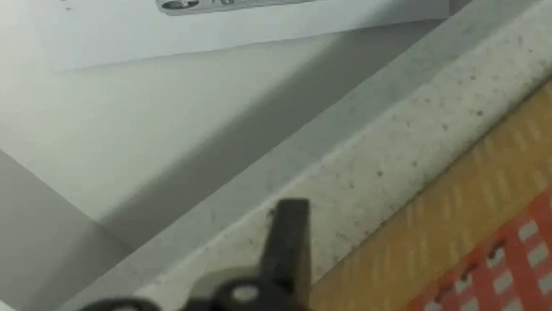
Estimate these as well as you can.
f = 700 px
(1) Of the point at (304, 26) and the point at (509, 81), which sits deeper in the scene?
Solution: Between the point at (304, 26) and the point at (509, 81), the object deeper in the scene is the point at (304, 26).
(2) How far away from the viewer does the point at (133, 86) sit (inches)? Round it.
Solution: The depth of the point at (133, 86) is 15 inches.
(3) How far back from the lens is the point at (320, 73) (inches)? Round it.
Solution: The distance between the lens and the point at (320, 73) is 15 inches.
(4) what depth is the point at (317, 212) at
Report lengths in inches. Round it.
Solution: In camera coordinates, the point at (317, 212) has a depth of 9 inches.
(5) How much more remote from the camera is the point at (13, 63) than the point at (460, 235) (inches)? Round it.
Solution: The depth of the point at (13, 63) exceeds that of the point at (460, 235) by 8 inches.
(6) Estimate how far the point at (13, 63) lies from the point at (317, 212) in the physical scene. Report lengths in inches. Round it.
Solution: The real-world distance between the point at (317, 212) and the point at (13, 63) is approximately 8 inches.
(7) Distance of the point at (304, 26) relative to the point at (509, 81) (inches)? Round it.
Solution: The point at (304, 26) lies at a distance from the point at (509, 81) of about 7 inches.
